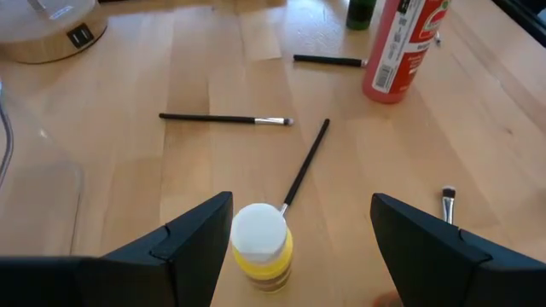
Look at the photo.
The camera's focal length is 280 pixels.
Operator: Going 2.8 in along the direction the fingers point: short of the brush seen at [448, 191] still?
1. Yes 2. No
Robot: 1. Yes
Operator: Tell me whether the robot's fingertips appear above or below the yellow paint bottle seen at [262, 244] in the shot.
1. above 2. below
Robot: 1. above
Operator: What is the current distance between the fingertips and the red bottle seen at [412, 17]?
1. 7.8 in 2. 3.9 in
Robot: 1. 7.8 in
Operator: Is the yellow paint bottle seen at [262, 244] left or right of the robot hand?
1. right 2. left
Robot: 2. left
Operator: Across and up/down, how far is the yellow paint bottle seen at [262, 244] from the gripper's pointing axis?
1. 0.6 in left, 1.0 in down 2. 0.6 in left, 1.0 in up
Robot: 1. 0.6 in left, 1.0 in down
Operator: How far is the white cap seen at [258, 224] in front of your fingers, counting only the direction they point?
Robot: 0.6 in
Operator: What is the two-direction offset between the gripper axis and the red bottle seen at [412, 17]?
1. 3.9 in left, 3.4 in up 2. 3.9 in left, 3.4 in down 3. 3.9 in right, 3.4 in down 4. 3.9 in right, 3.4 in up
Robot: 4. 3.9 in right, 3.4 in up
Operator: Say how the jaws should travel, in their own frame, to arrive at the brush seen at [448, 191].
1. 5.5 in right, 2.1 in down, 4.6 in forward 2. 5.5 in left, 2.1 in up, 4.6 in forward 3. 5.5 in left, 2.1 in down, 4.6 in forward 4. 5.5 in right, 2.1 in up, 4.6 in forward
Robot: 1. 5.5 in right, 2.1 in down, 4.6 in forward
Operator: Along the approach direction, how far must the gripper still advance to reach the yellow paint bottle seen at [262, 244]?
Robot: 0.3 in
